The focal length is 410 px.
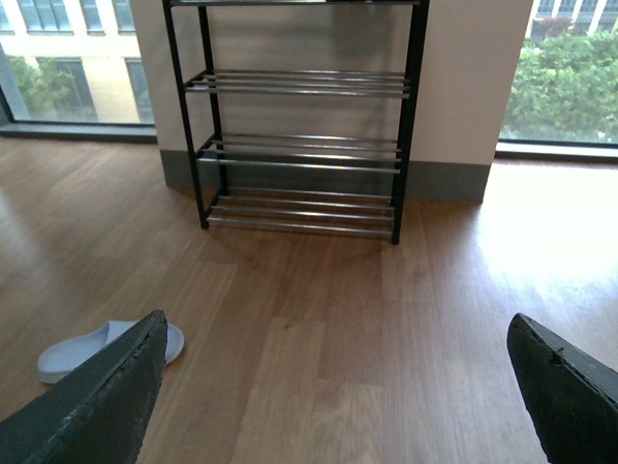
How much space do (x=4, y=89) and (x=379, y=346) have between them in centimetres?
183.1

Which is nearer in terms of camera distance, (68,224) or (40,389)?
(40,389)

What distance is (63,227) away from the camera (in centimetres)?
106.8

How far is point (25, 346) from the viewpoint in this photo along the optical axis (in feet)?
2.434

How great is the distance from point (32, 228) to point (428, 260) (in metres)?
1.009

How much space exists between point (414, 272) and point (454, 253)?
0.126 metres

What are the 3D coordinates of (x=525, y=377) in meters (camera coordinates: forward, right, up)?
(0.091, 0.048, -0.032)

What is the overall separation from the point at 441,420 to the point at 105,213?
979 millimetres

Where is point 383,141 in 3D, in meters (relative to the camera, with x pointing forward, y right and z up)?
(1.147, 0.208, 0.253)

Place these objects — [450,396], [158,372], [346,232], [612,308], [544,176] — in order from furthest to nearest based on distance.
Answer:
[544,176]
[346,232]
[612,308]
[450,396]
[158,372]

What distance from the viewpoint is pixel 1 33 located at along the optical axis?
162.5cm

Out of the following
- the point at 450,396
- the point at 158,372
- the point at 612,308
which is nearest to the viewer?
the point at 158,372

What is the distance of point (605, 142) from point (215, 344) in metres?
1.540

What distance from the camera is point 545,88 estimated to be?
144.2 centimetres

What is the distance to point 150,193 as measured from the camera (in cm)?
123.5

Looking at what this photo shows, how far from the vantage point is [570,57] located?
4.524ft

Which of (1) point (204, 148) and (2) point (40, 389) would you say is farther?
(1) point (204, 148)

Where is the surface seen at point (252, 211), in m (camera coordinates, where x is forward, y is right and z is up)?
(1.123, -0.154, 0.056)

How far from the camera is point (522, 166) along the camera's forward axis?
1.396m

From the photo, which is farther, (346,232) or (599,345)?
(346,232)

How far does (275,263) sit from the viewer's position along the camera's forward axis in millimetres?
949

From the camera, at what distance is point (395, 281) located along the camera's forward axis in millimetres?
885

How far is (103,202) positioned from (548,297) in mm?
1163
